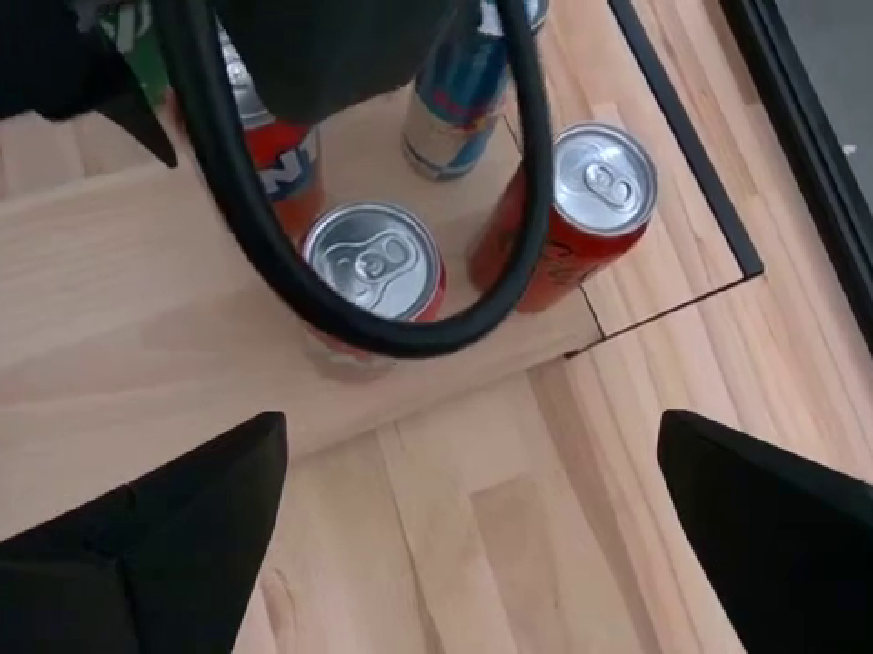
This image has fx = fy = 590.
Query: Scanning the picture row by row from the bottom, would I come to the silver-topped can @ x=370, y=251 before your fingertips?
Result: No
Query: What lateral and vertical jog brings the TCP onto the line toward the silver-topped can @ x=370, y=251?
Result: Left 1.3 in; up 0.1 in
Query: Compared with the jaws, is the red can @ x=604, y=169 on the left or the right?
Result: Right
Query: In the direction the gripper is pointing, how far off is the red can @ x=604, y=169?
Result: 6.7 in
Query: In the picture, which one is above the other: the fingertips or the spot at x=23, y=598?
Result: The fingertips
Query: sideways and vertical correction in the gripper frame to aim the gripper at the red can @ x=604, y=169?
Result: Right 2.7 in; up 1.2 in
